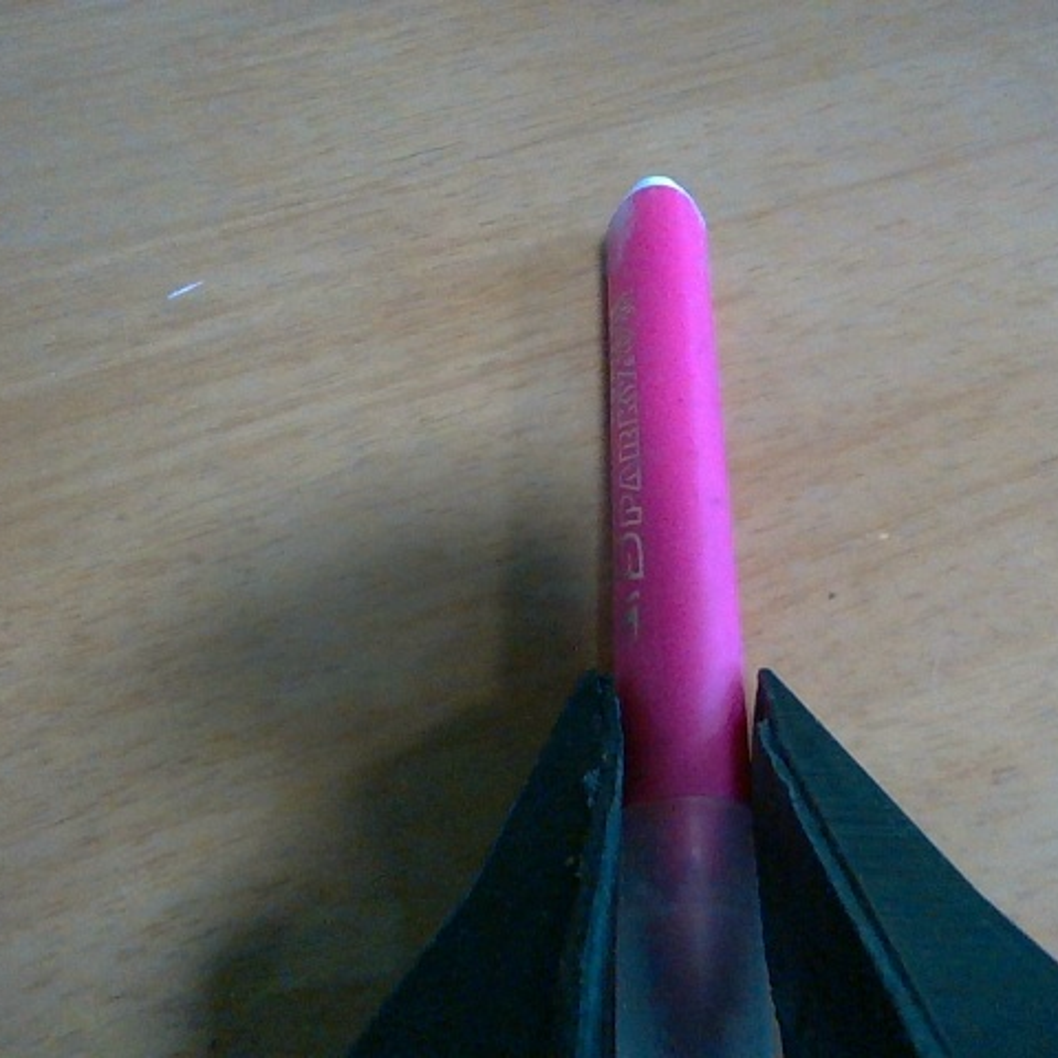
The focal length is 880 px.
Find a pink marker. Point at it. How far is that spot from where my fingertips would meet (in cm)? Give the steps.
Where the fingertips would meet: at (672, 701), depth ≈ 10.2 cm
Pink marker: at (679, 660), depth ≈ 9.4 cm
Forward = object depth - fingertip depth = 9.4 - 10.2 = -0.8 cm
Right of the fingertips ≈ 0.0 cm
Down from the fingertips ≈ -0.6 cm
Straight-line distance = √(forward² + right² + down²) = √((-0.8)² + 0.0² + (-0.6)²) = 1.0 cm
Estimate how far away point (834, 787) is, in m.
0.077
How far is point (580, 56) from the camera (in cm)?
17.0
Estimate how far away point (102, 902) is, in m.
0.094
